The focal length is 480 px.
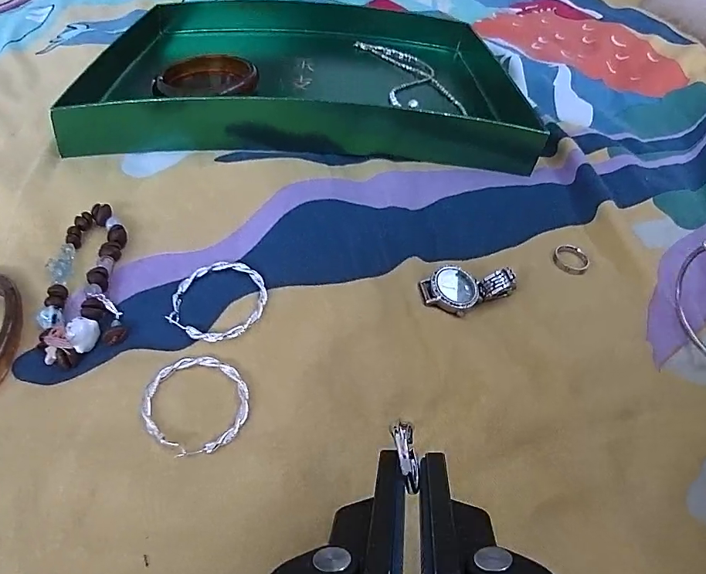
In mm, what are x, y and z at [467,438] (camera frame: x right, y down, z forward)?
(41, 54, 161)

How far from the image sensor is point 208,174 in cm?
24.3

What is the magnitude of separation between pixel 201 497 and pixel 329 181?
0.165m

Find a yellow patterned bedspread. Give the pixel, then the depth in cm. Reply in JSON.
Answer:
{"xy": [478, 370], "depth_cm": 18.3}

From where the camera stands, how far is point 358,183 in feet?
0.822

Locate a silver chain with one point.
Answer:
(430, 75)

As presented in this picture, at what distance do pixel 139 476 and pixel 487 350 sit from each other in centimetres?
14.4

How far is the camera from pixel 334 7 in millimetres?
392

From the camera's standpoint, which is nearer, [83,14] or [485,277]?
[485,277]

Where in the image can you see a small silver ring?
[405, 443]

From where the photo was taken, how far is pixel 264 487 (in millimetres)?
144

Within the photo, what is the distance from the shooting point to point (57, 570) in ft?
0.375

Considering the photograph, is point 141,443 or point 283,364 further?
point 283,364

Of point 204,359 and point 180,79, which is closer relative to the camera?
point 204,359

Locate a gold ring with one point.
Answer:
(572, 258)

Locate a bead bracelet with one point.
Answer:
[88,293]

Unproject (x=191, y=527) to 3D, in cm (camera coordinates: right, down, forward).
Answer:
(-5.4, 7.5, 13.3)

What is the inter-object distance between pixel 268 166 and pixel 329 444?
6.03 inches

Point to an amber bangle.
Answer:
(208, 76)

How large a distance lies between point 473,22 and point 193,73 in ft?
1.127

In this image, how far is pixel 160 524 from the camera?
0.432 feet

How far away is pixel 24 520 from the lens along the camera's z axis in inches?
4.83

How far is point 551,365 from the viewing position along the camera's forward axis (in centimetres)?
18.8
